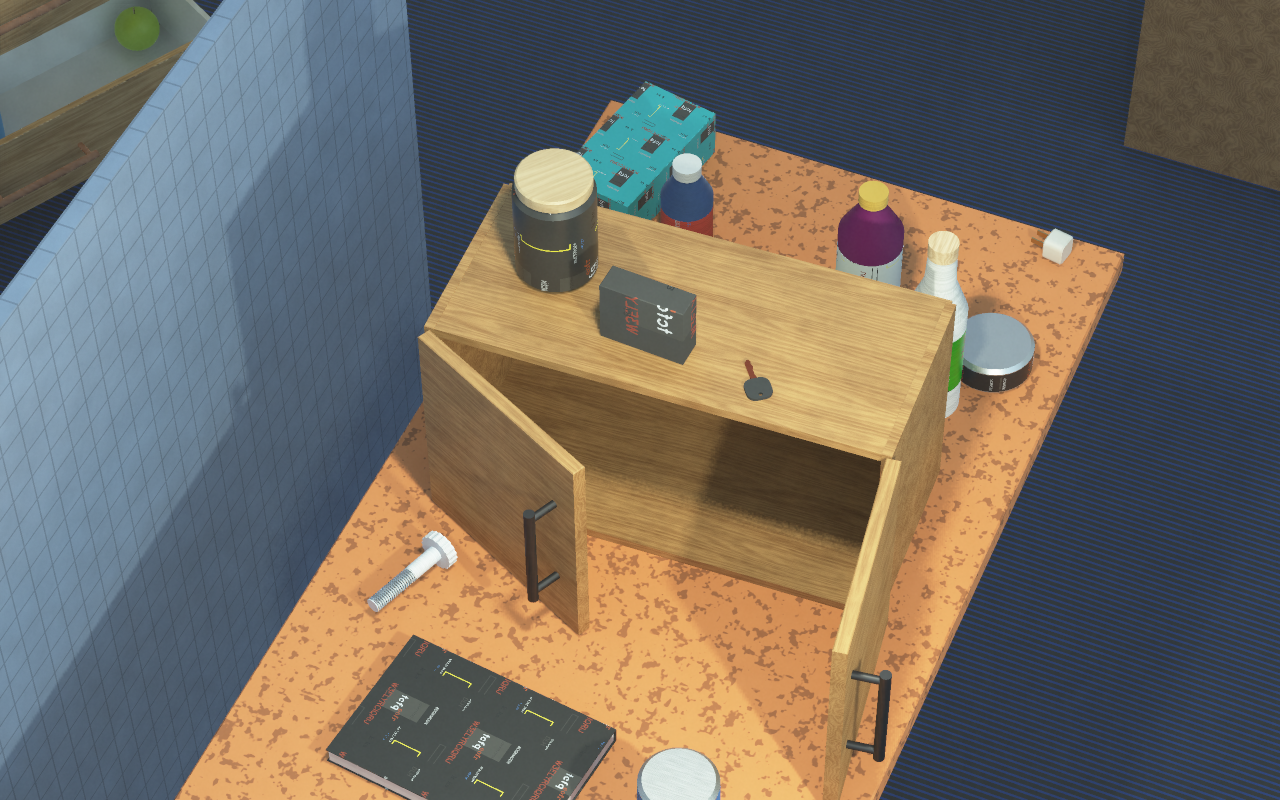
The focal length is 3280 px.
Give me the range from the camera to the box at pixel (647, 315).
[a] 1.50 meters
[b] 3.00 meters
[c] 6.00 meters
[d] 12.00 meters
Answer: [b] 3.00 meters
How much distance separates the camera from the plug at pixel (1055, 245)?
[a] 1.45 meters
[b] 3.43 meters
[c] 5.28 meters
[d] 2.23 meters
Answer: [b] 3.43 meters
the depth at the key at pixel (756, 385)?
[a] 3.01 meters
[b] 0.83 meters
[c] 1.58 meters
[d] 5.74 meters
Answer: [a] 3.01 meters
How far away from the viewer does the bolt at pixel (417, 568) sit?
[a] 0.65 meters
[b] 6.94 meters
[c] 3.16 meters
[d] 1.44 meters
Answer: [c] 3.16 meters
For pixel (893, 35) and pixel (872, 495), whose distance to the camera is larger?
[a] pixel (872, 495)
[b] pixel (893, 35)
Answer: [b] pixel (893, 35)
